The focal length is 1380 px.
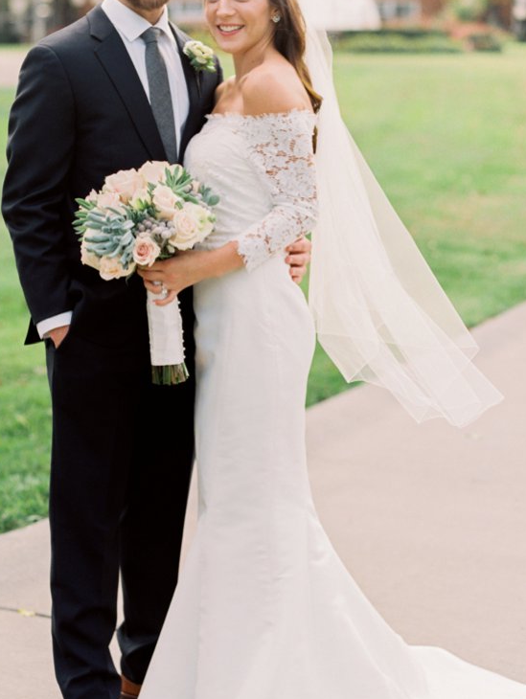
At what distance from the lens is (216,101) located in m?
4.12

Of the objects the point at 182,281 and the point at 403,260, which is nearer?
the point at 182,281

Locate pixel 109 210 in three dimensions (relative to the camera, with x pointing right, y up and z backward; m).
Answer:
(-0.40, 0.36, -3.55)

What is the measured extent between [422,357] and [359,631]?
96 centimetres

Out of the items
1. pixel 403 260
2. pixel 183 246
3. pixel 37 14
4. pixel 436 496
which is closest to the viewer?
pixel 183 246

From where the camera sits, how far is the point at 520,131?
19441mm

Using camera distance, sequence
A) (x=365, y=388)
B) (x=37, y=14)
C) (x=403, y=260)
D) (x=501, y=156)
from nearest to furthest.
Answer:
(x=403, y=260), (x=365, y=388), (x=501, y=156), (x=37, y=14)

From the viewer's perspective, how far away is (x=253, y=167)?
3.83 m

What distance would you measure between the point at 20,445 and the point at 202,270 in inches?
122

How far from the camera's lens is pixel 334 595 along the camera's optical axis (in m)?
3.92

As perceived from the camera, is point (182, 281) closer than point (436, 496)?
Yes

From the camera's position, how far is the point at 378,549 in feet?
18.3

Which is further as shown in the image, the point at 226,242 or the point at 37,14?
the point at 37,14

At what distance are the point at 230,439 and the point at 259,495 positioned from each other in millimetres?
177

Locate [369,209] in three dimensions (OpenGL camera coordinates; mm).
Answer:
(343, 452, -4415)

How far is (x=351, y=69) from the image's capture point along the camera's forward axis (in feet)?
86.2

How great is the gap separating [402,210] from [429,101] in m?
7.85

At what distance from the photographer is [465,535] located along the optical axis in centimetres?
575

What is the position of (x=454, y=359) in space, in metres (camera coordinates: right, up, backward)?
(0.62, -0.03, -4.50)

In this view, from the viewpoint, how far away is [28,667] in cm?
443

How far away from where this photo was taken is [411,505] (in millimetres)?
6137

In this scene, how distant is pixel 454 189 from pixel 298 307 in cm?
1193

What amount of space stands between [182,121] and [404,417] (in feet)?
13.0
